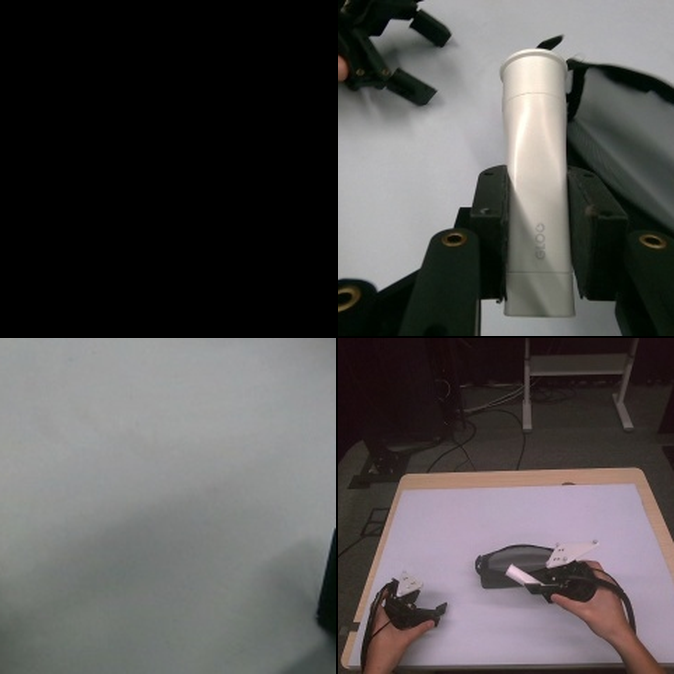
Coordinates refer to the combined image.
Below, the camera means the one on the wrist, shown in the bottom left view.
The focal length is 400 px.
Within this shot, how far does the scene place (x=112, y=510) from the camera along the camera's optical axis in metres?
0.116

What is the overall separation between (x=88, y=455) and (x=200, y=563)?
0.048 m

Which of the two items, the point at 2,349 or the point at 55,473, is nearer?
the point at 55,473

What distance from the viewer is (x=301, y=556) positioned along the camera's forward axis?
11.7cm

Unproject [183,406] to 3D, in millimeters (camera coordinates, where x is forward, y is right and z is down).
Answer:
(137, 5, -34)

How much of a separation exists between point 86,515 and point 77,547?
0.010m

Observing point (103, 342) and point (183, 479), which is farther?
point (103, 342)

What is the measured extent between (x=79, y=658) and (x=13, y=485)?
5.5 cm

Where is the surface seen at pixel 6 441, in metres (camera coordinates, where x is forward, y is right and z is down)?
(0.123, -0.053, -0.021)

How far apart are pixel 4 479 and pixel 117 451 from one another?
0.120ft

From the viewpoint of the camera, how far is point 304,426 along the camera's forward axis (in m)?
0.139

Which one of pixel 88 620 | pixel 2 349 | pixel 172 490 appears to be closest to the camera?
pixel 88 620

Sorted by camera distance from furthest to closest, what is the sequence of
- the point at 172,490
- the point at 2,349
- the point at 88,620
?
1. the point at 2,349
2. the point at 172,490
3. the point at 88,620

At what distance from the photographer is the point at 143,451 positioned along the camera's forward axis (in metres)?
0.127

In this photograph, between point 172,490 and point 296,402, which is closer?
point 172,490

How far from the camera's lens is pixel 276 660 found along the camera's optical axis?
0.337 feet

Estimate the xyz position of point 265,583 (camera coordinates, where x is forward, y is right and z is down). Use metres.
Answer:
(0.112, 0.026, 0.021)

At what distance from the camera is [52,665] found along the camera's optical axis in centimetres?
9.4

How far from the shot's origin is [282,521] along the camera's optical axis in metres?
0.121

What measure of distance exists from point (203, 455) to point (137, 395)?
0.032 meters

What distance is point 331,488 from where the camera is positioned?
0.422ft

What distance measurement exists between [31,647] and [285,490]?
0.282 ft

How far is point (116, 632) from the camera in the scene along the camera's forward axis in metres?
0.100
